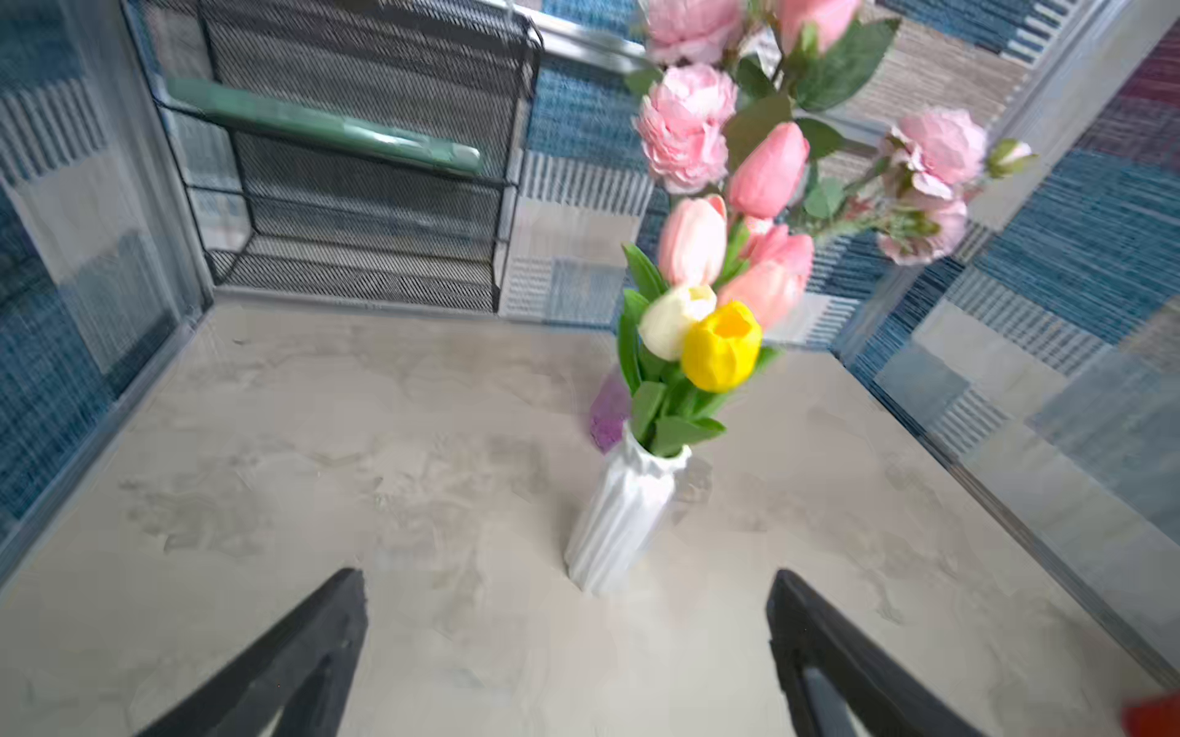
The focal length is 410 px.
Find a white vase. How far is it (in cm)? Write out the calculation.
Position in the image: (620, 518)
Edge pixels: (592, 499), (655, 527)
Size in the image = √((655 - 592)² + (527 - 499)²) = 69 px
Real size ≈ 5.4 cm
Depth = focal length × real size / size in the image = 410 × 5.4 / 69 = 32.1 cm
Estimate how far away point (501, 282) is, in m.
0.657
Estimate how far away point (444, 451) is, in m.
0.469
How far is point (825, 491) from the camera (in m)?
0.573
